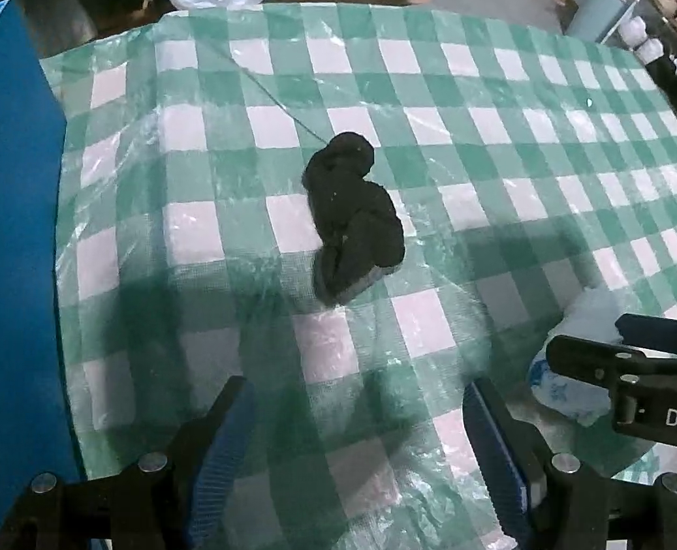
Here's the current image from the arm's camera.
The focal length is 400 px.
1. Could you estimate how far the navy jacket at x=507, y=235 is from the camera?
Navy jacket not found
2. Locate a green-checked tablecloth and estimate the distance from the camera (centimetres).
x=491, y=113, 29.4 cm
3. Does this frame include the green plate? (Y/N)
N
